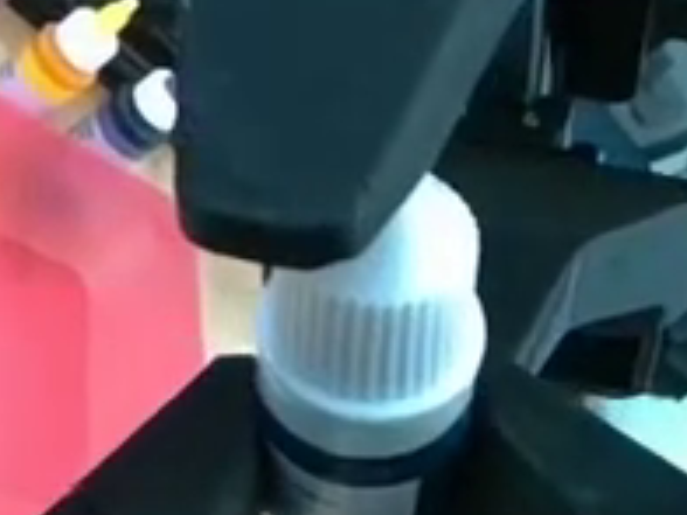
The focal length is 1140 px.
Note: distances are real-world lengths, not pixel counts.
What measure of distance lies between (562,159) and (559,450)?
8.5cm

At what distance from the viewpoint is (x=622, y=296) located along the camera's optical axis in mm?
155

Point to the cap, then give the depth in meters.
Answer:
[362,261], 0.081 meters

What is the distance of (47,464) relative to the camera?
1.637 ft

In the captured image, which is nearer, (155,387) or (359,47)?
(359,47)

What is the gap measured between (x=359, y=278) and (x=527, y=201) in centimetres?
7.4

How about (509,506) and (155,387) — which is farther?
(155,387)

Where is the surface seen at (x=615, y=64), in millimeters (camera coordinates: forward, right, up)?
(161, 37, 27)

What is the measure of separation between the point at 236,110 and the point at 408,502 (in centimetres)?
3.7

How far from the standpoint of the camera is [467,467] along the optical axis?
0.304 ft

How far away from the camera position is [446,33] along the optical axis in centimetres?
8.0

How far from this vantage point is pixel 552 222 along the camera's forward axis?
5.77 inches

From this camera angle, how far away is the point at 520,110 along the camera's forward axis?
162mm

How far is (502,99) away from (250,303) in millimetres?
545

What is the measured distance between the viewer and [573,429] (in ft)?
0.284

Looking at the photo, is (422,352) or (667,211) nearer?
(422,352)

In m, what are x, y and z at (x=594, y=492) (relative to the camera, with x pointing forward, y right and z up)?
(0.076, 0.016, -0.015)

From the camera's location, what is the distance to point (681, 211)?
0.154 m
